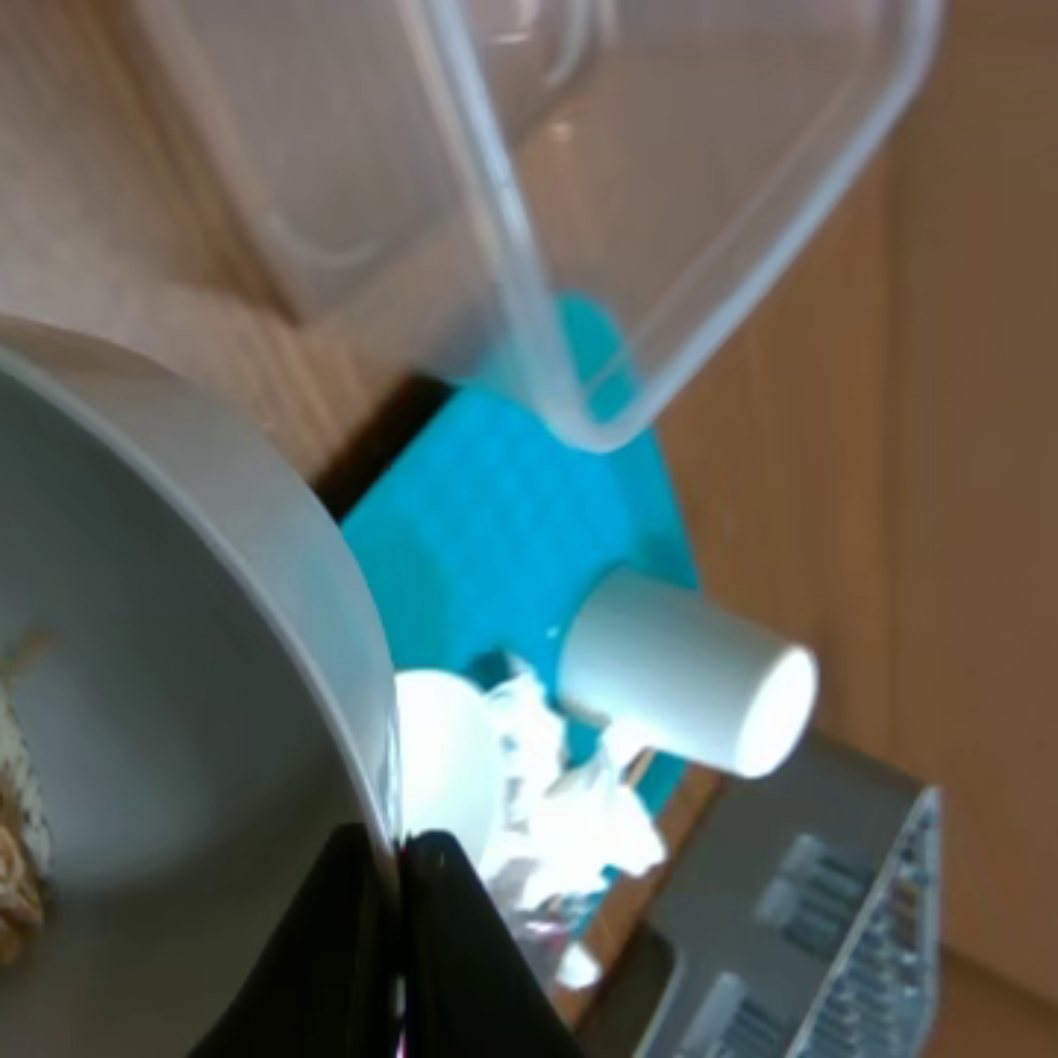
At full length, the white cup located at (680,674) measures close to 100 mm.
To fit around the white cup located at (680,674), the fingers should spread 60 mm.
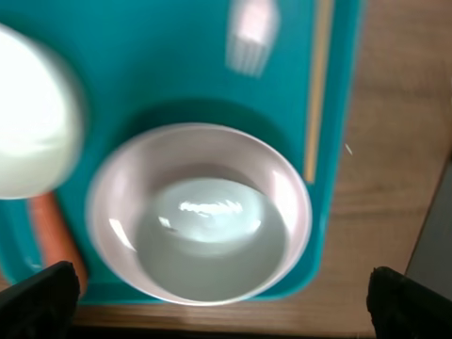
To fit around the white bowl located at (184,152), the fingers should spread 186 mm.
